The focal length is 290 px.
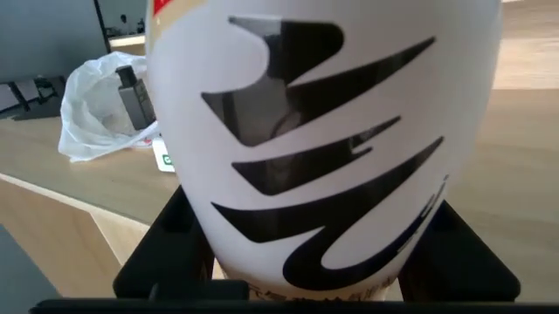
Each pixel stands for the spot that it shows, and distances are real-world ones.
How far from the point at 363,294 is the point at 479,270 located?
2.9 centimetres

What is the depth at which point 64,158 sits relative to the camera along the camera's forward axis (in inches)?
23.69

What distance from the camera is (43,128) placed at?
0.845 meters

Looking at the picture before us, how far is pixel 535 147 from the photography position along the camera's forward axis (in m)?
0.349

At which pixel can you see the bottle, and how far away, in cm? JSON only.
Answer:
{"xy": [323, 149], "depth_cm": 5.2}

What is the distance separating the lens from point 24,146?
0.739 m

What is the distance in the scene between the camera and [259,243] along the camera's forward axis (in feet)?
0.222

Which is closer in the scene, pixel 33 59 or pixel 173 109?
pixel 173 109

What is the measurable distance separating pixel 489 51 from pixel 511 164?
0.360 meters

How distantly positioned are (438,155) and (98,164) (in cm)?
60.8

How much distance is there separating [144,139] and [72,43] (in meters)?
0.603

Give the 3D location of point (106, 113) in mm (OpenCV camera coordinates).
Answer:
(-419, -102, 689)

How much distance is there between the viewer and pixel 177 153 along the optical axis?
64 mm

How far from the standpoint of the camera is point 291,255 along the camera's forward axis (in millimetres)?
68

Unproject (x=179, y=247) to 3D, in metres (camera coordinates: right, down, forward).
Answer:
(-0.026, 0.024, 0.075)

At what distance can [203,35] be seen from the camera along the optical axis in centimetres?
4.7

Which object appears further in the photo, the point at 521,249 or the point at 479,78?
the point at 521,249

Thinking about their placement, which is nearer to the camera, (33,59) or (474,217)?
(474,217)
